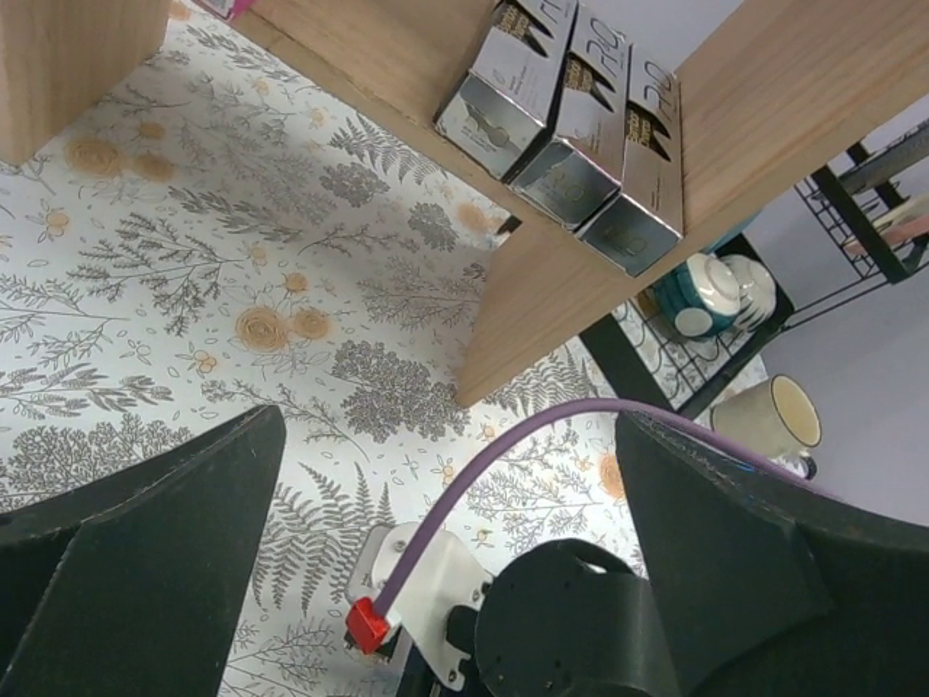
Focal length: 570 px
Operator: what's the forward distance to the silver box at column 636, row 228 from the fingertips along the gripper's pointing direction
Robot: 17.2cm.
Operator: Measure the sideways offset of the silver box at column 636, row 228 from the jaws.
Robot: Right by 10.1cm.
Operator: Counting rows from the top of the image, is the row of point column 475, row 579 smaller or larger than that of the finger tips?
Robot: Larger.
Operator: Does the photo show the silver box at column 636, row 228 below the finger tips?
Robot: No.
